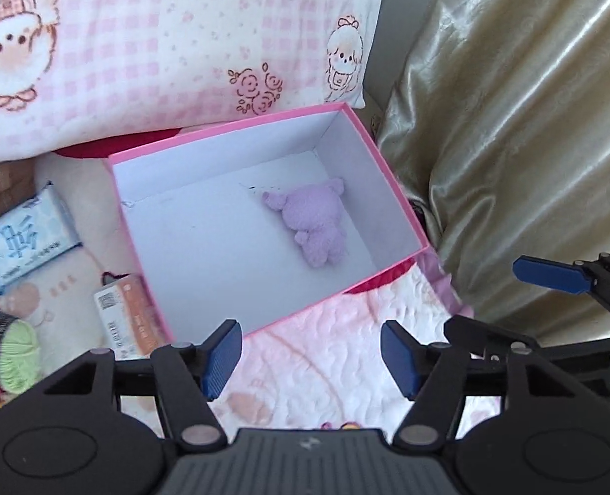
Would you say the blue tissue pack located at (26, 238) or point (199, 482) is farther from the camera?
the blue tissue pack located at (26, 238)
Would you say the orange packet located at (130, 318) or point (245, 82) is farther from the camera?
point (245, 82)
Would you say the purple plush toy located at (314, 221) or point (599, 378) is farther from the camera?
the purple plush toy located at (314, 221)
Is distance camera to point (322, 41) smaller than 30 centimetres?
no
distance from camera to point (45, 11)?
22.6 centimetres
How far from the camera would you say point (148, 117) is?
40.1 centimetres
